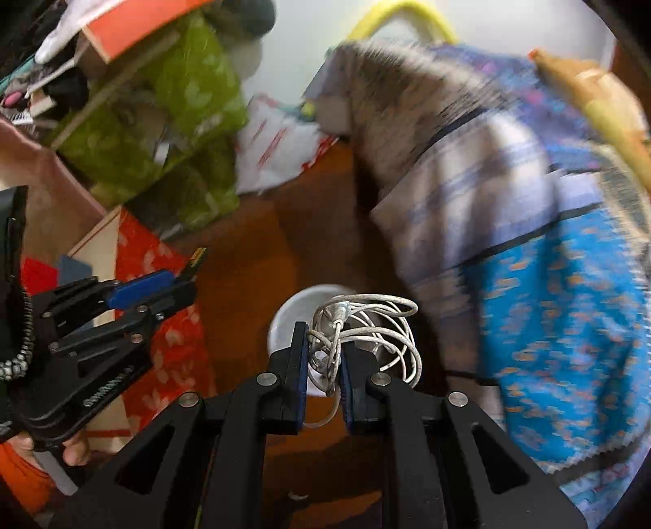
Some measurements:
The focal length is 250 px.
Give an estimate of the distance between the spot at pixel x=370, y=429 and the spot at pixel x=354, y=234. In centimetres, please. approximately 65 cm
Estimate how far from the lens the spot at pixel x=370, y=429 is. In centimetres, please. approximately 6 cm
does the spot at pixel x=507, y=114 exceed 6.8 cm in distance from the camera yes
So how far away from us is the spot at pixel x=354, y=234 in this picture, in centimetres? approximately 69 cm
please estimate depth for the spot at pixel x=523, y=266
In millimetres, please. approximately 156 mm
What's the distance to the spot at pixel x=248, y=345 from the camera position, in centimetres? approximately 61 cm
